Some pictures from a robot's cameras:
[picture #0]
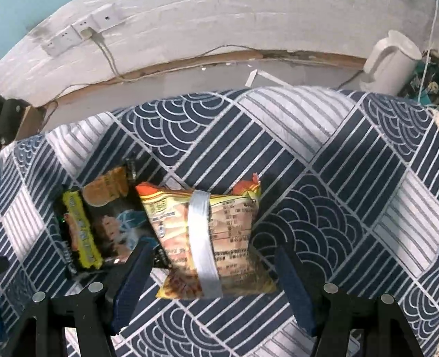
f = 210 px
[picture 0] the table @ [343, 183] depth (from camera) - 0.14 m.
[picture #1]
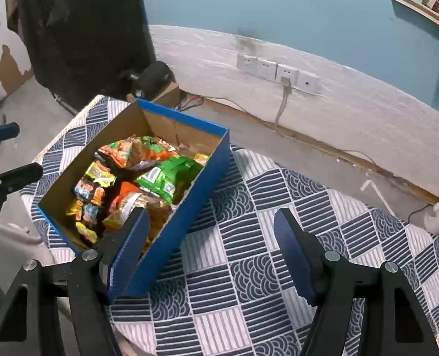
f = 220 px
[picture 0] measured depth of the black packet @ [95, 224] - 0.13 m.
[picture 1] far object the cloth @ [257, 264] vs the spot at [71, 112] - The spot at [71, 112].
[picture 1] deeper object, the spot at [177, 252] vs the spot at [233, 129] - The spot at [233, 129].
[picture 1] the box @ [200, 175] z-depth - 0.31 m.
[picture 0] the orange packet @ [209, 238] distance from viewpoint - 0.10 m.
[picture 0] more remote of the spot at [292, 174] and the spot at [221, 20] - The spot at [221, 20].
